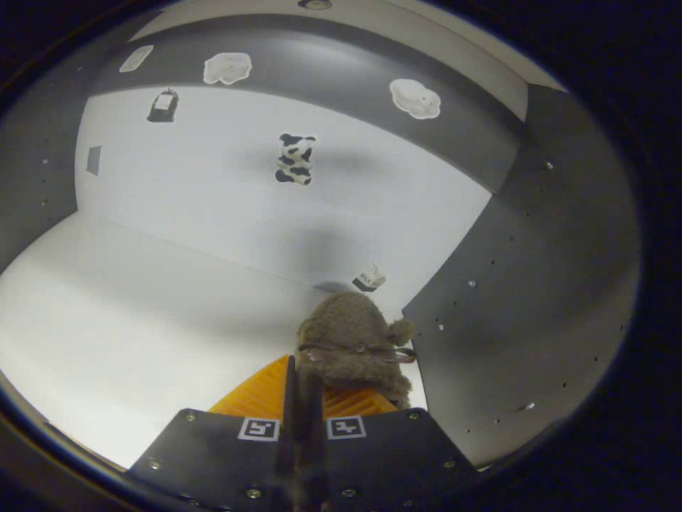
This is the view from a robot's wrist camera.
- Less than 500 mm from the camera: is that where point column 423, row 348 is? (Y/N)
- Y.
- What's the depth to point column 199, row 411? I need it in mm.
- 53 mm.
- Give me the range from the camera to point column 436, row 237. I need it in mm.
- 229 mm.
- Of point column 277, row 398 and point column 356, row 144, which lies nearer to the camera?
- Point column 277, row 398.
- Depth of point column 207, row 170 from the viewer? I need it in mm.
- 166 mm.
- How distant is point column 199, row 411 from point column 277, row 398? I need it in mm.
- 38 mm.
